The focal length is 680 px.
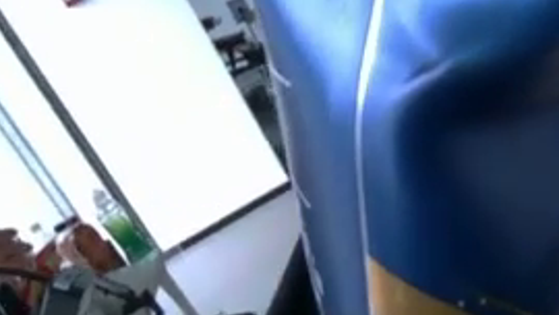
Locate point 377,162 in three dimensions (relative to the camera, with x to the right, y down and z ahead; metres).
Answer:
(0.007, 0.000, 0.050)

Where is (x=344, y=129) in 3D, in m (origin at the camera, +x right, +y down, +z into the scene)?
(0.005, -0.002, 0.051)

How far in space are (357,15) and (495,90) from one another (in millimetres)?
11

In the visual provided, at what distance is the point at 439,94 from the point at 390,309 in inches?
0.76

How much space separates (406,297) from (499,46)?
2.2 cm

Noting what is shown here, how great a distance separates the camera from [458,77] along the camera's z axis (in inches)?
1.77

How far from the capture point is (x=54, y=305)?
449 mm

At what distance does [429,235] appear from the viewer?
0.05 meters

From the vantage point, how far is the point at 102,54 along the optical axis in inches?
134.76

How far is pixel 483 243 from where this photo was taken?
0.165ft

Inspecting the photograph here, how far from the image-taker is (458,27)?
45mm

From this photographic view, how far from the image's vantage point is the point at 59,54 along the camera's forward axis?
133.91 inches

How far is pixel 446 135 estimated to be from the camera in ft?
0.15

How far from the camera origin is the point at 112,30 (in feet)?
11.18

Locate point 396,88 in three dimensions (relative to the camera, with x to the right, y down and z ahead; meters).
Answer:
(0.008, -0.005, 0.047)
